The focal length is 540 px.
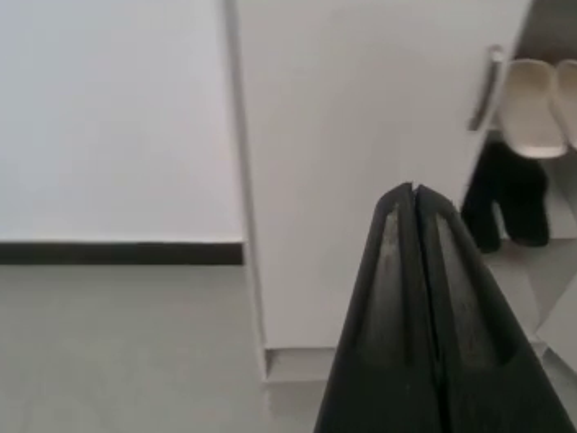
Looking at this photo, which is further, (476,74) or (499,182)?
(499,182)

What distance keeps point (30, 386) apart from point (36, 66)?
1.508 feet

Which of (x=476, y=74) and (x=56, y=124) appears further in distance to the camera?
(x=56, y=124)

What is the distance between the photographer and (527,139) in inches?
18.50

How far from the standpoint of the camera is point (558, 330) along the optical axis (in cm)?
68.8

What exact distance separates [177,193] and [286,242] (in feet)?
1.128

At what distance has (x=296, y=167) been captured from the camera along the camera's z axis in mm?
465

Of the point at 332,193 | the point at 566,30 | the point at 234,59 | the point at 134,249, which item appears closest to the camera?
the point at 234,59

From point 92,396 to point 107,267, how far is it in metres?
0.225

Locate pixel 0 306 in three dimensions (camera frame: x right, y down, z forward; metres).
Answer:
(-0.450, 0.143, 0.928)

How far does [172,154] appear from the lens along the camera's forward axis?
2.582 feet

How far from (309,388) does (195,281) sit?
0.269 m

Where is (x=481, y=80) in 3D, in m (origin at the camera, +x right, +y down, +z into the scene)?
(0.145, -0.103, 0.392)

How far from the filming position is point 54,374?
0.853 meters

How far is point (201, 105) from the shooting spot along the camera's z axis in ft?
2.366

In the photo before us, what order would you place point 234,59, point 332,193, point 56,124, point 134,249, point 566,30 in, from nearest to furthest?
point 234,59
point 332,193
point 566,30
point 56,124
point 134,249

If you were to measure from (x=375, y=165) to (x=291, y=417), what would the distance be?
0.485 meters

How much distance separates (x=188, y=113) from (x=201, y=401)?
0.417m

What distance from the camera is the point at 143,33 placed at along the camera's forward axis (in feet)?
2.133

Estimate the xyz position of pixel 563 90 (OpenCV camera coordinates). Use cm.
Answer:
(27.6, -12.8, 51.0)

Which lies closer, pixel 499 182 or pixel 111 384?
pixel 499 182

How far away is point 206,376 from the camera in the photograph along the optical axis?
843 mm

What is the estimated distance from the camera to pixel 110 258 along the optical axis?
37.78 inches
